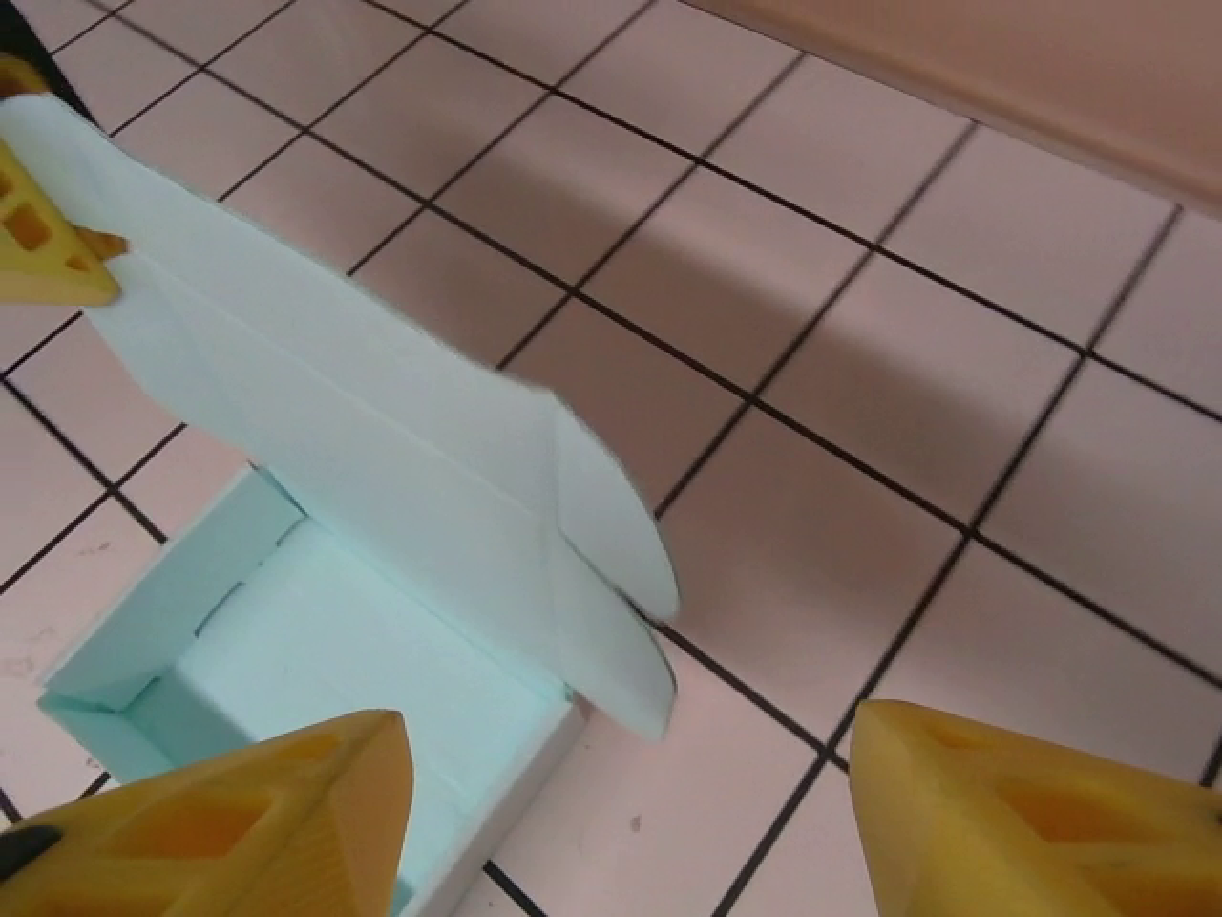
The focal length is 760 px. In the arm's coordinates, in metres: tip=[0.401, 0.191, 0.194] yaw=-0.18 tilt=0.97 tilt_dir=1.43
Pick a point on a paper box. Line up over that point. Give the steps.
Paper box: pixel (316, 619)
Spot straight below the gripper: (660, 829)
Error right in the image ~ -0.133 m
Error up in the image ~ 0.075 m
Image right, in the arm's axes = (cos(yaw), sin(yaw)) = (cos(-0.18), sin(-0.18)) = (0.984, -0.179)
Image up, in the arm's axes = (-sin(yaw), cos(yaw)) = (0.179, 0.984)
Move = error right * image right + error up * image up = -0.133 * (0.984, -0.179) + 0.075 * (0.179, 0.984) = (-0.117, 0.098) m
New position = tip + move = (0.401, 0.191) + (-0.117, 0.098) = (0.284, 0.289) m
Length of the move = sqrt((-0.117)**2 + 0.098**2) = 0.153 m
Lined up before the move (within 0.02 m)? 0.153 >= 0.02, so no
